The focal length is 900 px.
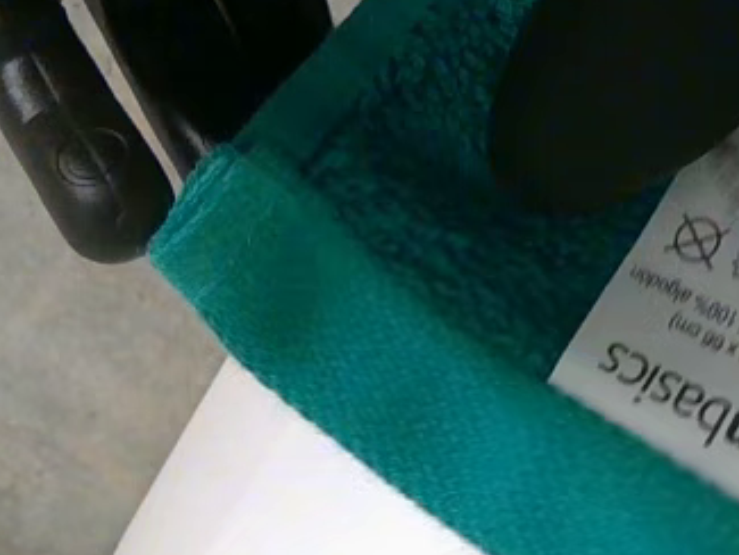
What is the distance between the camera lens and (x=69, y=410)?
57.1 centimetres

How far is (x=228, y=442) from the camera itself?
1.615 feet

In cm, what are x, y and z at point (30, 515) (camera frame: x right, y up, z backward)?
(-22.2, -15.5, -58.4)

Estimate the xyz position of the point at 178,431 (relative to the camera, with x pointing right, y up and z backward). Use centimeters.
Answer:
(-12.6, -10.1, -59.0)

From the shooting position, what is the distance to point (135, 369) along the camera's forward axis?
574 mm

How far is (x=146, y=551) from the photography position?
0.528 m

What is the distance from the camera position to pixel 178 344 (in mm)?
576

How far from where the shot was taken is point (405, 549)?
277 mm

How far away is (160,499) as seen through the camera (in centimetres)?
55.7

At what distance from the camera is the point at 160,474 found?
59.7 centimetres

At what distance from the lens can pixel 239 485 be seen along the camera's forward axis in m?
0.437
